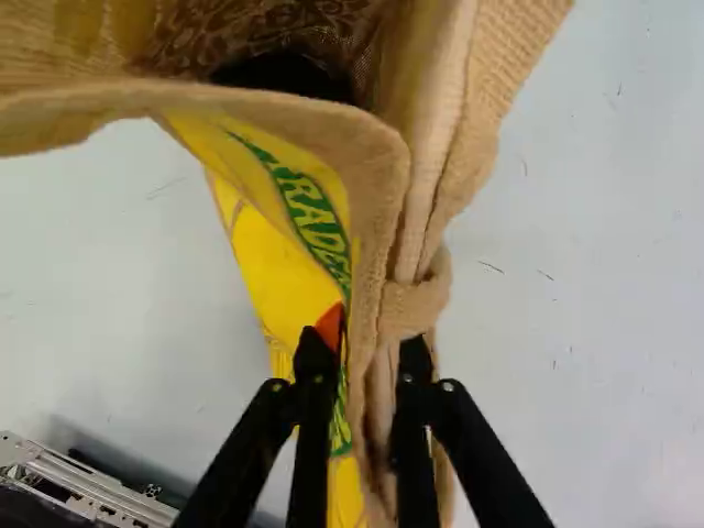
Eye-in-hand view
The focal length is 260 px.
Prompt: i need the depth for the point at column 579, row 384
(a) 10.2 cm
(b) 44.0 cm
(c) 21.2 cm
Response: (b) 44.0 cm

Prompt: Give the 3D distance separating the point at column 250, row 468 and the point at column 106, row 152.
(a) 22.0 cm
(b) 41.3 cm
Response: (b) 41.3 cm

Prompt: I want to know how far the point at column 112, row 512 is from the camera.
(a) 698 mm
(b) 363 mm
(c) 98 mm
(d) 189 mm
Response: (b) 363 mm

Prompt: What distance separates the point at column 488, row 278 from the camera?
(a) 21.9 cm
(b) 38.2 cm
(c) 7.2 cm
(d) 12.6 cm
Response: (b) 38.2 cm

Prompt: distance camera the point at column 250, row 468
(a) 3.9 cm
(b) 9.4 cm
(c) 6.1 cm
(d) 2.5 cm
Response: (b) 9.4 cm

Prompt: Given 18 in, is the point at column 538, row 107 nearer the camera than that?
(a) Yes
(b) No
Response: (a) Yes

